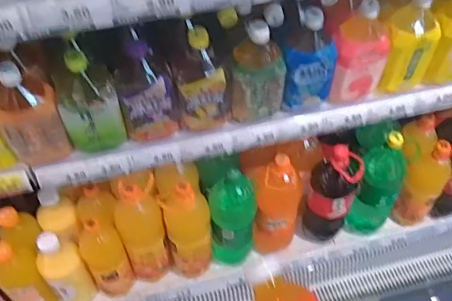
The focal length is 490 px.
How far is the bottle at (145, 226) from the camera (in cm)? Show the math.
Edge pixels: (129, 175), (152, 280)
Actual span ~ 23.5 cm
Span in the image = sqrt((152 - 129)**2 + (280 - 175)**2) = 107 px
Depth = focal length * actual span / span in the image = 490 * 23.5 / 107 = 107.6 cm
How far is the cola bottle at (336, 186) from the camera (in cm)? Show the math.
Edge pixels: (348, 146), (311, 237)
Actual span ~ 22.6 cm
Span in the image = sqrt((348 - 311)**2 + (237 - 146)**2) = 98 px
Depth = focal length * actual span / span in the image = 490 * 22.6 / 98 = 113.0 cm
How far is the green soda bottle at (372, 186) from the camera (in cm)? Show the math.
Edge pixels: (379, 125), (364, 234)
Actual span ~ 25.7 cm
Span in the image = sqrt((379 - 364)**2 + (234 - 125)**2) = 110 px
Depth = focal length * actual span / span in the image = 490 * 25.7 / 110 = 114.5 cm
